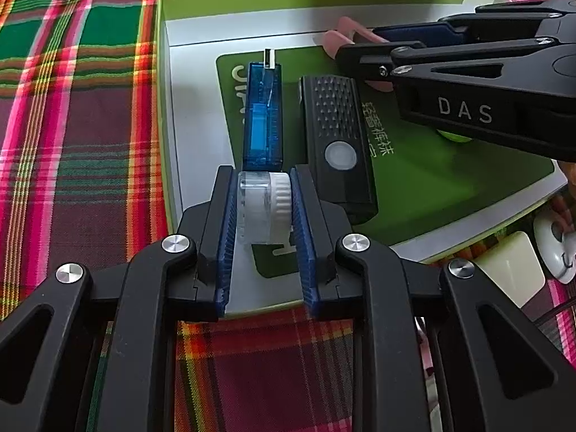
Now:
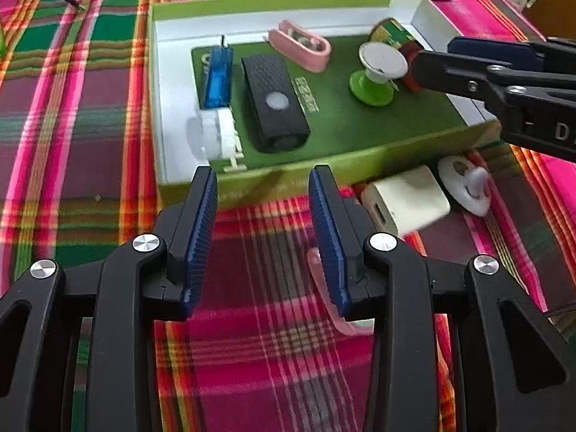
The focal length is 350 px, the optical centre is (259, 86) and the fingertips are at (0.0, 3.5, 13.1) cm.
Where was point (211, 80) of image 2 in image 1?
[252, 118]
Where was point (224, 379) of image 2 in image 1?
out of view
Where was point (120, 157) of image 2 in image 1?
[122, 229]
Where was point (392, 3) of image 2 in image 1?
out of view
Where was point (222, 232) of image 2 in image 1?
[275, 341]
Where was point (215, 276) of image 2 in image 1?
[261, 391]
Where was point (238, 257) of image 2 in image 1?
[295, 371]
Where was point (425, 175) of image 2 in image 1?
[522, 244]
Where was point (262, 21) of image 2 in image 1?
[310, 19]
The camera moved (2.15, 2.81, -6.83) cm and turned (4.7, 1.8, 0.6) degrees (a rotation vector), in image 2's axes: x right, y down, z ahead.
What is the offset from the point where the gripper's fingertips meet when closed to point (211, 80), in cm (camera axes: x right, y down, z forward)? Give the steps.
Match in image 1: (252, 118)
Lens distortion: small
With the camera's turn undone = (252, 118) rotated by (-4.7, -1.8, -0.6) degrees = (241, 147)
Disparity in y = 147 - 80 = 67 px
Pixels from centre = 147 - 86 = 61 px
Depth = (focal length * move down - pixels from centre * move ahead) / disparity = (350 * 2.81 - 61 * (-6.83)) / 67 = (983.5 - (-416.63)) / 67 = 1400.13 / 67 = 20.9 cm
Right of the camera = (x - centre x) * depth / focal length = (211 - 259) * 20.9 / 350 = -2.9 cm
Down from the camera = (y - centre y) * depth / focal length = (80 - 86) * 20.9 / 350 = -0.4 cm
From the fingertips = (right, down, depth) - fingertips = (-2.9, -0.4, 20.9) - (0.0, 3.5, 13.1) = (-2.9, -3.9, 7.8) cm
Between the fingers? no
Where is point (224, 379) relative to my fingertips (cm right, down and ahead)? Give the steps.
Match in image 1: out of view, so can't triangulate
Depth by eye: about 11.1 cm
Right of the camera: about -1.5 cm
Down from the camera: about 12.6 cm
From the fingertips = (right, down, depth) - fingertips = (-1.5, 12.6, 11.1) - (0.0, 3.5, 13.1) = (-1.5, 9.1, -2.0) cm
Between the fingers? no
